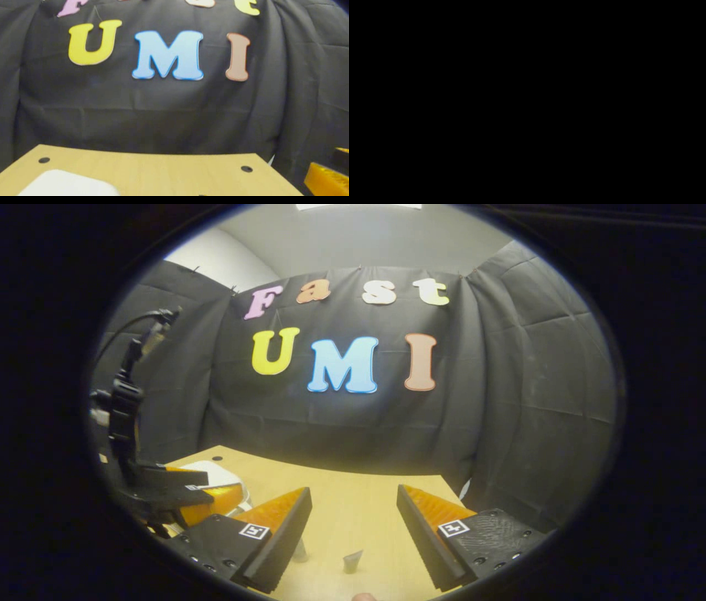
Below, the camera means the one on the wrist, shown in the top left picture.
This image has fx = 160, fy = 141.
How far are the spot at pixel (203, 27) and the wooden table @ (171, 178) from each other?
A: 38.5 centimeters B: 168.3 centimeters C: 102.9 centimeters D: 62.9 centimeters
C

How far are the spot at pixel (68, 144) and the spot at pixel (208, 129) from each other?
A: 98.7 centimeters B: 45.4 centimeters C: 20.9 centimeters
A

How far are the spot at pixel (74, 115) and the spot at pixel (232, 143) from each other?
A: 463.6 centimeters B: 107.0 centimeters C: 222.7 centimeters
B

